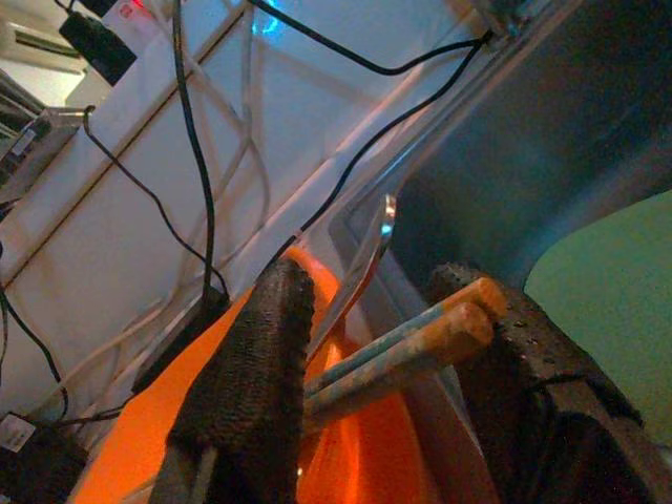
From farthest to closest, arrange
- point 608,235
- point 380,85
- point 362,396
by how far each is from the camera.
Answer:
point 380,85
point 608,235
point 362,396

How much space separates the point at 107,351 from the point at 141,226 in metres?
0.171

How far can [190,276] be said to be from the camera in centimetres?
48.6

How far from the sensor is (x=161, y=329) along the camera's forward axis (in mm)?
505

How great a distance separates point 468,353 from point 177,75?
38.3 cm

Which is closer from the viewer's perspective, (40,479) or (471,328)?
(471,328)

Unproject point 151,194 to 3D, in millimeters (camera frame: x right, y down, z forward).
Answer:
(-195, -61, 440)

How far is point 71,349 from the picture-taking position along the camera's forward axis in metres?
0.504

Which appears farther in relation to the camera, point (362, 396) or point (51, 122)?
point (51, 122)

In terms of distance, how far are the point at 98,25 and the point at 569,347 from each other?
548mm

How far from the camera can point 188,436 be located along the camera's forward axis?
60 mm

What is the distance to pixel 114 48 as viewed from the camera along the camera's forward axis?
1.496 feet

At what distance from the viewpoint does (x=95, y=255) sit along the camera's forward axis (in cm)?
46.2

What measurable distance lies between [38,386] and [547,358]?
620 millimetres

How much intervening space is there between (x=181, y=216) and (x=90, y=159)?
10.2 centimetres

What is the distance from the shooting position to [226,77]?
1.353ft

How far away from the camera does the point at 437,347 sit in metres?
0.072

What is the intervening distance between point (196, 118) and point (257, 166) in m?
0.077

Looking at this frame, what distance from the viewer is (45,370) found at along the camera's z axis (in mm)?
510

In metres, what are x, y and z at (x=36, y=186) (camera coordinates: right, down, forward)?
(-0.308, -0.068, 0.429)

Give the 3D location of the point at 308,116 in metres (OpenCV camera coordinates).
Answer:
(-0.033, -0.145, 0.449)

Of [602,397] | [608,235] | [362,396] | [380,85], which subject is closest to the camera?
[602,397]

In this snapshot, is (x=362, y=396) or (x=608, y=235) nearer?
(x=362, y=396)
